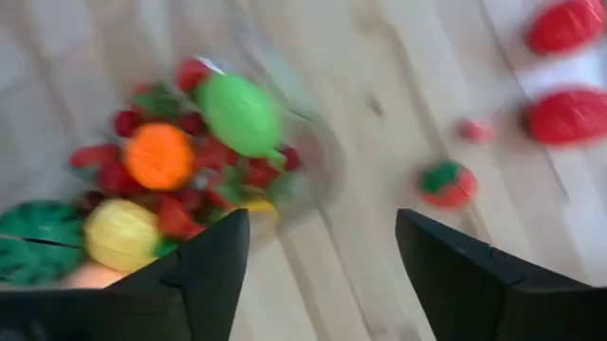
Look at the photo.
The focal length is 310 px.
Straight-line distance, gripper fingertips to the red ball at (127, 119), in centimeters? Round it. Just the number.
21
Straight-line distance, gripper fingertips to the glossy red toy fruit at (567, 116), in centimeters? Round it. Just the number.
27
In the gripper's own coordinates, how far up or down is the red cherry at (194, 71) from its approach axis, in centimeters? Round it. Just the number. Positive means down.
-4
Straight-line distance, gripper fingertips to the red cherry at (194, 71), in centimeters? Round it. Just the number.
20
